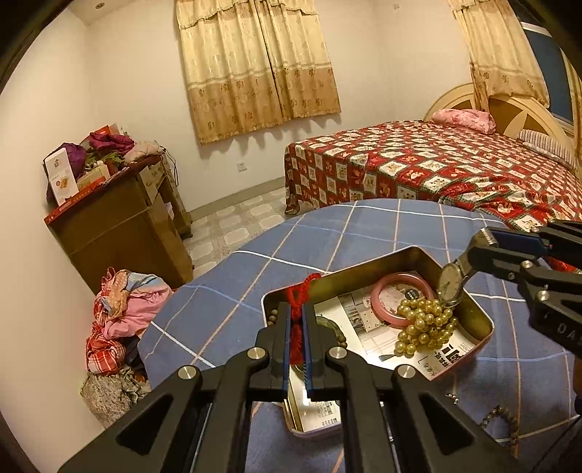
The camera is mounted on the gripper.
Tell me if pixel (372, 286) is nearer to the camera than 0.6 metres. Answer: Yes
pixel (314, 408) or pixel (209, 169) nearer to camera Answer: pixel (314, 408)
Give me the range from the camera to pixel (220, 210). Give it in m. Leave out the unit. Answer: 2.19
In this picture, how far from the camera is pixel (143, 375), in m? Leave out the unit. Answer: 0.74
Estimate, in the real 3D scene, the distance from pixel (188, 217) to pixel (209, 169). Give it in m. Leave out the unit. Answer: 0.50
How far back from the lens is pixel (188, 217), in m? Leave out the unit. Answer: 1.97
How far away from the viewer does pixel (189, 108) sit, in m? Leave out the unit. Answer: 1.56
